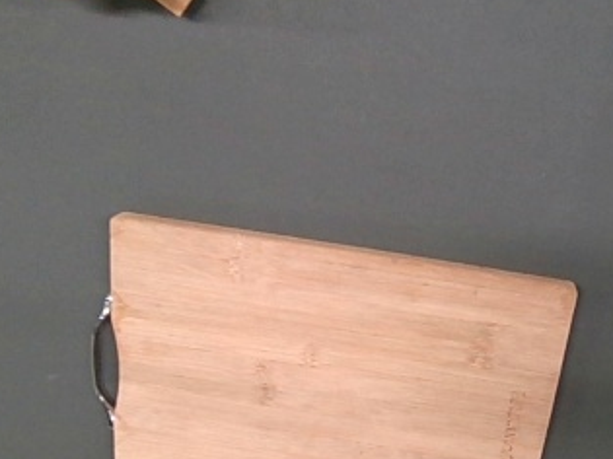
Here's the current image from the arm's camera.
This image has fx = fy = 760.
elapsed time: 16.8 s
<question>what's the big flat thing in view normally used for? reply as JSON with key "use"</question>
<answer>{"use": "chopping and slicing food"}</answer>
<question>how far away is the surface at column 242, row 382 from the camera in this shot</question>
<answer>About 56.8 cm.</answer>
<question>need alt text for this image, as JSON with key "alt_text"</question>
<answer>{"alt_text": "A wooden cutting board with a metal handle on a dark grey surface, with the corner of another wooden item at the top edge."}</answer>
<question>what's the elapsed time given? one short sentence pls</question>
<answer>The elapsed time is 16.8 s.</answer>
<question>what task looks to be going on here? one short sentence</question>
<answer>No clear task is under way; a cutting board is just lying on a dark grey surface.</answer>
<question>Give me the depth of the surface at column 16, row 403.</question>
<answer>About 63.0 cm from the camera.</answer>
